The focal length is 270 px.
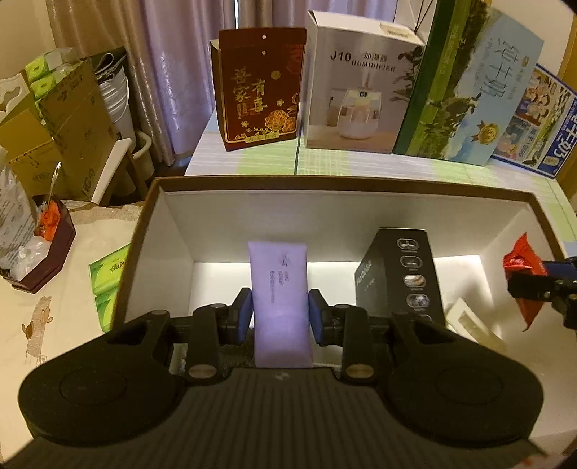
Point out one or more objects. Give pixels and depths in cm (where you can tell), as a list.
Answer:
- blue milk box [541,119]
- dark red gift box [259,86]: 30.0 cm
- clear flat packet [472,323]
- tall milk carton box [465,86]: 26.4 cm
- white humidifier box [355,83]: 28.7 cm
- open brown box [338,182]: 17.7 cm

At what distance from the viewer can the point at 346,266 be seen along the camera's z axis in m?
0.264

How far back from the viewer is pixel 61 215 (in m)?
0.569

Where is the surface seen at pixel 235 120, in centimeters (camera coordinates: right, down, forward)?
(-6.1, -14.2, 32.9)

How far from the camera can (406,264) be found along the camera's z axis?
0.177 meters

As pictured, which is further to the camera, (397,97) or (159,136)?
(159,136)

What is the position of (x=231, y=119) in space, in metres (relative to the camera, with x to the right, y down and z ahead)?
(-0.066, -0.142, 0.327)

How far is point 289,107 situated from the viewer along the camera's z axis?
1.107 ft

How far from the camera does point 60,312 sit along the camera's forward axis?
0.473m

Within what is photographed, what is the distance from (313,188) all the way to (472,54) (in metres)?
0.297

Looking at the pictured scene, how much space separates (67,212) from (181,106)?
846mm

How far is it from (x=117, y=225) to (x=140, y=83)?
33.43 inches

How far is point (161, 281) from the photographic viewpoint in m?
0.176

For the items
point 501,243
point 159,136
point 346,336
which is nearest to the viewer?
point 346,336

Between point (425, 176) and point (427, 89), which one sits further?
point (425, 176)

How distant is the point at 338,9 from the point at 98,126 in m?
1.087

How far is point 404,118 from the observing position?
0.325 metres

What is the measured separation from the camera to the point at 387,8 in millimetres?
833
